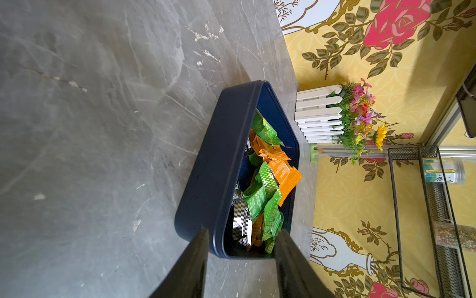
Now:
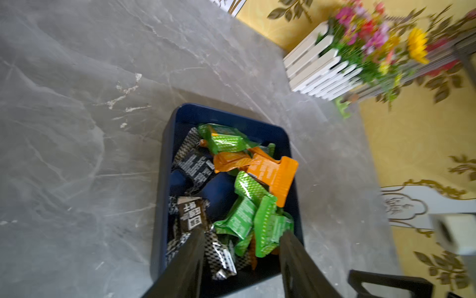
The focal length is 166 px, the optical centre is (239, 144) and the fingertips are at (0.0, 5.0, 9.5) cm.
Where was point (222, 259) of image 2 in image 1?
[244, 228]
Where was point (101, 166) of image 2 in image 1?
[172, 87]
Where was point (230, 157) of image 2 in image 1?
[265, 145]
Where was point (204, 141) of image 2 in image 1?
[253, 121]
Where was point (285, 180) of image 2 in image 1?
[288, 186]
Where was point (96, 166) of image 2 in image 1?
[169, 84]
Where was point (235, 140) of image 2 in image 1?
[272, 134]
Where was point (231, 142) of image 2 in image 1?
[270, 134]
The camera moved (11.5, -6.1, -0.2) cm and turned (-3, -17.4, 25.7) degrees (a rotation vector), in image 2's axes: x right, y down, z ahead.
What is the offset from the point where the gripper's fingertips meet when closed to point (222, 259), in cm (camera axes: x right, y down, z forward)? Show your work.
In image 1: (244, 228)
Lens distortion: small
Corrected for the turn = (244, 228) rotated by (3, 17.4, -25.7) degrees = (332, 202)
Shift in x = 332 − 222 = 110 px
Pixels from centre = 332 − 239 = 93 px
Depth = (focal length × move right − pixels from centre × move ahead) ÷ shift = (166 × 11.5 − 93 × (-0.2)) ÷ 110 = (1909 − (-18.6)) ÷ 110 = 1927.6 ÷ 110 = 17.5 cm
Right of the camera ≈ -1.7 cm
Down from the camera ≈ 11.3 cm
Offset = (right, down, depth) − fingertips = (-1.7, 11.3, 17.5) − (0.0, 5.0, 9.5) = (-1.7, 6.3, 8.0) cm
Would closing now pinch that exact spot? no
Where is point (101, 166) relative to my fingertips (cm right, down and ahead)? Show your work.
In image 1: (172, 87)
Lens distortion: small
Corrected for the turn = (172, 87) rotated by (3, 17.4, -25.7) degrees = (206, 105)
Shift in x = 206 − 101 = 105 px
Pixels from centre = 206 − 239 = -33 px
Depth = (focal length × move right − pixels from centre × move ahead) ÷ shift = (166 × 11.5 − (-33) × (-0.2)) ÷ 105 = (1909 − 6.6) ÷ 105 = 1902.4 ÷ 105 = 18.1 cm
Right of the camera ≈ -15.1 cm
Down from the camera ≈ 2.2 cm
Offset = (right, down, depth) − fingertips = (-15.1, 2.2, 18.1) − (0.0, 5.0, 9.5) = (-15.1, -2.8, 8.6) cm
Would closing now pinch that exact spot? no
